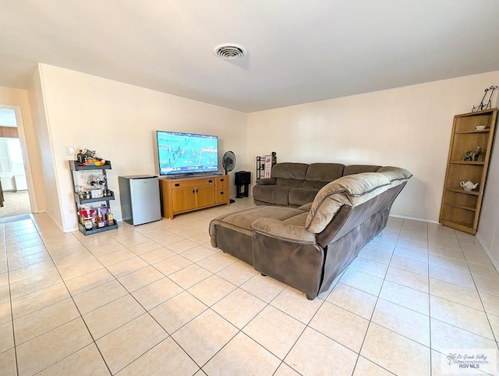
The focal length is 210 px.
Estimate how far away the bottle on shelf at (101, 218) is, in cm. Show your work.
Edge pixels: (100, 208), (100, 227)
True size ≈ 30.0 cm
Apparent size = 227 - 208 = 19 px
Depth = focal length · true size / apparent size = 210 · 30.0 / 19 = 331.6 cm
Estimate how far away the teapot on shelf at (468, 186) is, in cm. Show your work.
Edge pixels: (459, 184), (478, 184)
True size ≈ 27.6 cm
Apparent size = 478 - 459 = 19 px
Depth = focal length · true size / apparent size = 210 · 27.6 / 19 = 305.1 cm
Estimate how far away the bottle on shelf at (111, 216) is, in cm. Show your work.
Edge pixels: (109, 208), (111, 225)
True size ≈ 27.0 cm
Apparent size = √((111 - 109)² + (225 - 208)²) = 17 px
Depth = focal length · true size / apparent size = 210 · 27.0 / 17 = 333.5 cm
